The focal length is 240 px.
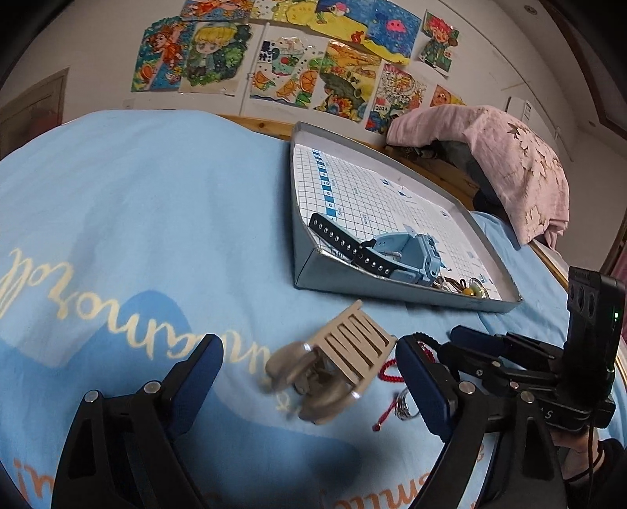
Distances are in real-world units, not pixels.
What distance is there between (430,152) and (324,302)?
0.916 metres

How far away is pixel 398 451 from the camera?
0.335ft

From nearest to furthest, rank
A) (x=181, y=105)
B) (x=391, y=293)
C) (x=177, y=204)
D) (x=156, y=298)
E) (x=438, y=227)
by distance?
(x=156, y=298), (x=177, y=204), (x=391, y=293), (x=438, y=227), (x=181, y=105)

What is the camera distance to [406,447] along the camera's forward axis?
0.342 ft

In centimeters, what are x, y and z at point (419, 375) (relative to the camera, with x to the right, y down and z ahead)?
(4.3, 4.0, 8.2)

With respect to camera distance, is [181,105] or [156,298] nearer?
[156,298]

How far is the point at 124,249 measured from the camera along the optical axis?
0.099 metres

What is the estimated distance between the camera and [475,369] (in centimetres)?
10.5

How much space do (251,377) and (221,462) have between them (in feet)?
0.149

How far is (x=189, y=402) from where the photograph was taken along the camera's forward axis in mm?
67

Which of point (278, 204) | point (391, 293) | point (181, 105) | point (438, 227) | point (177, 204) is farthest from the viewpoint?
point (181, 105)

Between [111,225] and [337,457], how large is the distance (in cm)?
16.9

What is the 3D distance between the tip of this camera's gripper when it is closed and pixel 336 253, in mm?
81

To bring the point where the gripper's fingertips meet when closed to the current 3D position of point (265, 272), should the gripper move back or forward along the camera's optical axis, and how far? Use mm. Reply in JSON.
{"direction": "forward", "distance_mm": 28}

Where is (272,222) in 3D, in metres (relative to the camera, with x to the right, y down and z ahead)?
(-0.029, -0.040, 0.184)

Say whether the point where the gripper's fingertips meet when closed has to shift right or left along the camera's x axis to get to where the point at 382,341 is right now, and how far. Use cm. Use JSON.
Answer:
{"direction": "right", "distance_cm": 3.5}

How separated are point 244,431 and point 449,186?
921 millimetres

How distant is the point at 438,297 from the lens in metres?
0.186

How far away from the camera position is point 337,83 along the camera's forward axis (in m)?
0.806

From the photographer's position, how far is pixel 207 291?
12.4 centimetres

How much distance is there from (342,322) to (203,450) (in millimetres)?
84

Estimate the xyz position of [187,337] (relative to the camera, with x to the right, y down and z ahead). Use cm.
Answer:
(-5.9, 3.1, 10.2)

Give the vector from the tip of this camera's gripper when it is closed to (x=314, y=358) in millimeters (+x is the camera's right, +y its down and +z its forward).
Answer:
(2, 2, -31)

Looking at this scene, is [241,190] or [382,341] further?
[241,190]

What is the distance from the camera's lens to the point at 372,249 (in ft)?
0.574

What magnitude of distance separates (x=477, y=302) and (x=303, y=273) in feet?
0.628

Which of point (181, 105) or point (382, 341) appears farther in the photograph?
point (181, 105)
